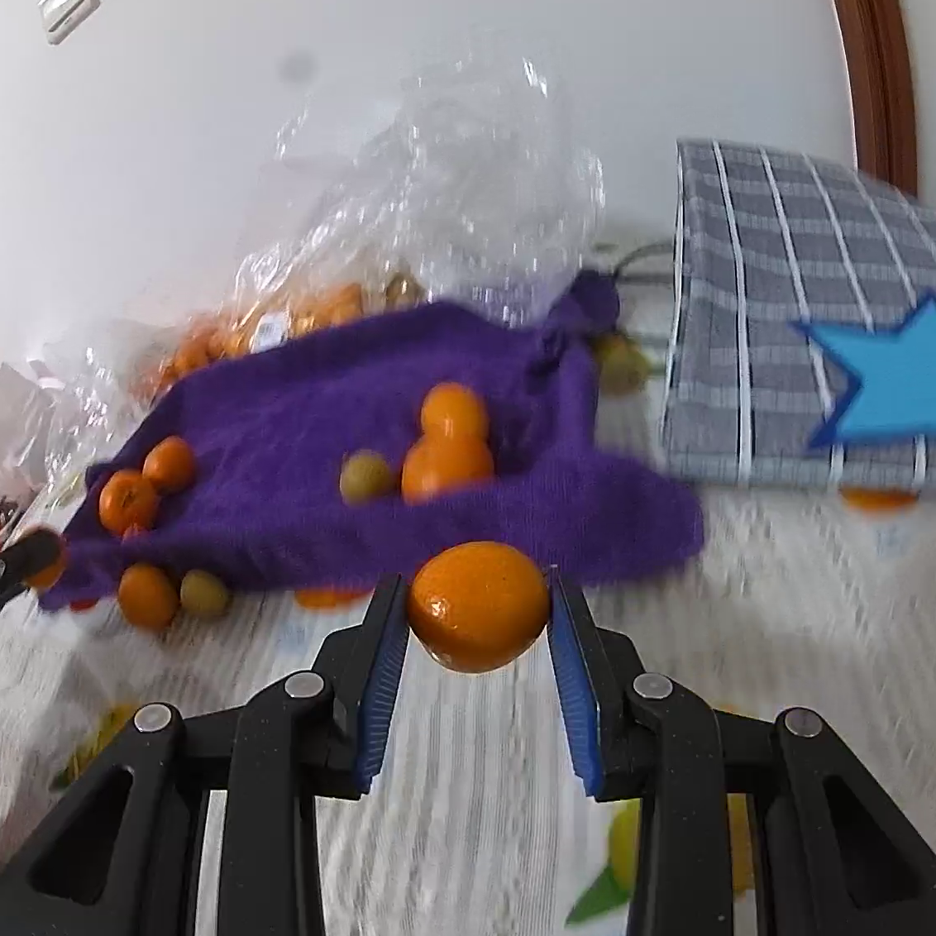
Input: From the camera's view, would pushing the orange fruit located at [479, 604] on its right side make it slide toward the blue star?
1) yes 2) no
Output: 2
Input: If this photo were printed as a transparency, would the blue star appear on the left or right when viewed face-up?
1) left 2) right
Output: 2
